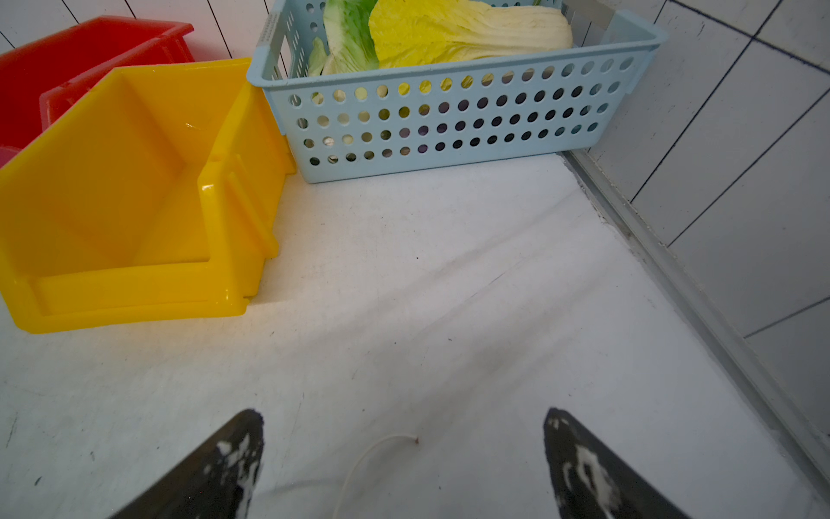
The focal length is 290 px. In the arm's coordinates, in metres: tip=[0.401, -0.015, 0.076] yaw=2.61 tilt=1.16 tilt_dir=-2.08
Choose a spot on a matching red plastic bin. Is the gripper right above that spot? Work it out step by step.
Matching red plastic bin: pixel (65, 63)
Where the gripper would land: (408, 455)
Gap right in the picture ≈ -0.338 m
Gap up in the picture ≈ 0.295 m
Picture right, in the arm's axes = (cos(yaw), sin(yaw)) = (cos(2.61), sin(2.61)) = (-0.862, 0.507)
Picture up, in the arm's axes = (-sin(yaw), cos(yaw)) = (-0.507, -0.862)
Move = gap right × picture right + gap up × picture up = -0.338 × (-0.862, 0.507) + 0.295 × (-0.507, -0.862) = (0.142, -0.426) m
New position = tip + move = (0.401, -0.015) + (0.142, -0.426) = (0.543, -0.441) m
Distance to move = √(0.142² + (-0.426)²) = 0.449 m
Lined up (within 0.02 m)? 0.449 ≥ 0.02, so no
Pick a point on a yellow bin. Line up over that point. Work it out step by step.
Yellow bin: pixel (139, 197)
Where the gripper would land: (408, 455)
Gap right in the picture ≈ -0.207 m
Gap up in the picture ≈ 0.153 m
Picture right, in the arm's axes = (cos(yaw), sin(yaw)) = (cos(2.61), sin(2.61)) = (-0.862, 0.507)
Picture up, in the arm's axes = (-sin(yaw), cos(yaw)) = (-0.507, -0.862)
Move = gap right × picture right + gap up × picture up = -0.207 × (-0.862, 0.507) + 0.153 × (-0.507, -0.862) = (0.101, -0.237) m
New position = tip + move = (0.401, -0.015) + (0.101, -0.237) = (0.502, -0.252) m
Distance to move = √(0.101² + (-0.237)²) = 0.258 m
Already lined up (within 0.02 m)? 0.258 ≥ 0.02, so no
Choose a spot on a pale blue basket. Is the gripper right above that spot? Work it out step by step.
Pale blue basket: pixel (546, 103)
Where the gripper would land: (408, 455)
Gap right in the picture ≈ 0.108 m
Gap up in the picture ≈ 0.209 m
Picture right, in the arm's axes = (cos(yaw), sin(yaw)) = (cos(2.61), sin(2.61)) = (-0.862, 0.507)
Picture up, in the arm's axes = (-sin(yaw), cos(yaw)) = (-0.507, -0.862)
Move = gap right × picture right + gap up × picture up = 0.108 × (-0.862, 0.507) + 0.209 × (-0.507, -0.862) = (-0.199, -0.125) m
New position = tip + move = (0.401, -0.015) + (-0.199, -0.125) = (0.202, -0.140) m
Distance to move = √((-0.199)² + (-0.125)²) = 0.235 m
Lined up (within 0.02 m)? 0.235 ≥ 0.02, so no
